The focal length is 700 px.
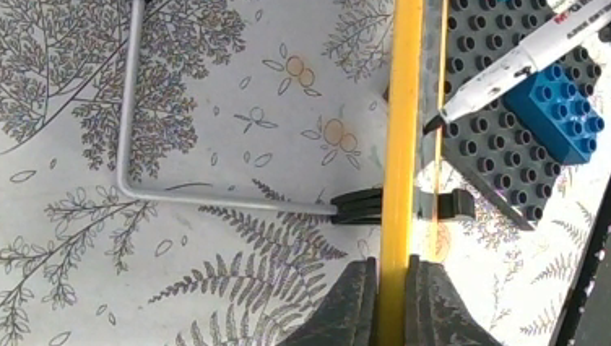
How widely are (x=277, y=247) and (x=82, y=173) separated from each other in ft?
0.294

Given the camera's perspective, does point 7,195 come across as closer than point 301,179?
Yes

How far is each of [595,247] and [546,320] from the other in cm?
6.9

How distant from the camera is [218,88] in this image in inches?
12.45

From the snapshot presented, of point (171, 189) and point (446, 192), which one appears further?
point (446, 192)

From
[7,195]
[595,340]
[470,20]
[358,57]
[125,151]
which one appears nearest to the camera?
[7,195]

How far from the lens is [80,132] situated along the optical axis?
0.286 metres

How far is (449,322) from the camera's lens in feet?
0.334

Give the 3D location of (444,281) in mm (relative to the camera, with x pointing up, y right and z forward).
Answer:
(-20, 25, 125)

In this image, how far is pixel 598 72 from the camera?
0.439 m

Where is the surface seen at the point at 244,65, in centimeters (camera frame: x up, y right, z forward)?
(4.8, -2.6, 32.3)

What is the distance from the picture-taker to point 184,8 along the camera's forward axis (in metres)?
0.311

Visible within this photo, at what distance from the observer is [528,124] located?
398 mm

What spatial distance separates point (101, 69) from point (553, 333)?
30.3cm

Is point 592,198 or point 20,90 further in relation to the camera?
point 592,198

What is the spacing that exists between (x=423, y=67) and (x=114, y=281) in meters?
0.181

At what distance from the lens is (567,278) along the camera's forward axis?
16.80 inches

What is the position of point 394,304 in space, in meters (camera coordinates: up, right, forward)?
(-0.025, 0.017, 0.129)

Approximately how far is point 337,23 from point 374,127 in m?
0.055

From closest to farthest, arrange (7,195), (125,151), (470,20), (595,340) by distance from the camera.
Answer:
(7,195) < (125,151) < (470,20) < (595,340)

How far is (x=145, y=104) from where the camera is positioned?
299 mm

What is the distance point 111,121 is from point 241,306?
0.313ft

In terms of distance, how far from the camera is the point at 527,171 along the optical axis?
0.395 m
